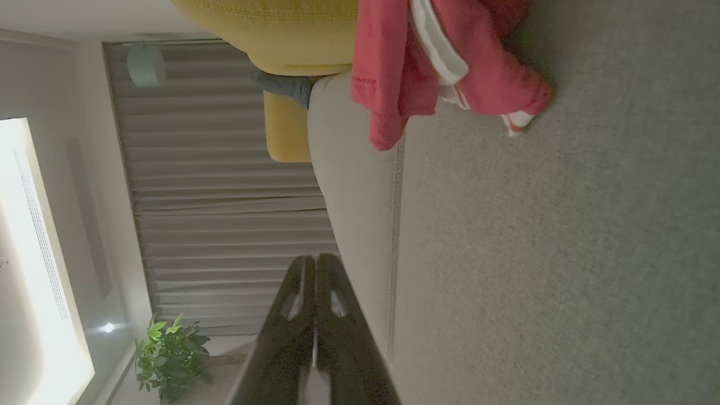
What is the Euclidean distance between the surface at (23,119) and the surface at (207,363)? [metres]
I'd say 2.527 metres.
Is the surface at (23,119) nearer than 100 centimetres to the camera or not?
no
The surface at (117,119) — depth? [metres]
3.565 metres or so.
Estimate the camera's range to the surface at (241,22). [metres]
Maybe 0.528 metres.
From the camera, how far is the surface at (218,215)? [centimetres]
The surface at (218,215) sits about 397.3 centimetres away.
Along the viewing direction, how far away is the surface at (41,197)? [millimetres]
About 2546 millimetres.
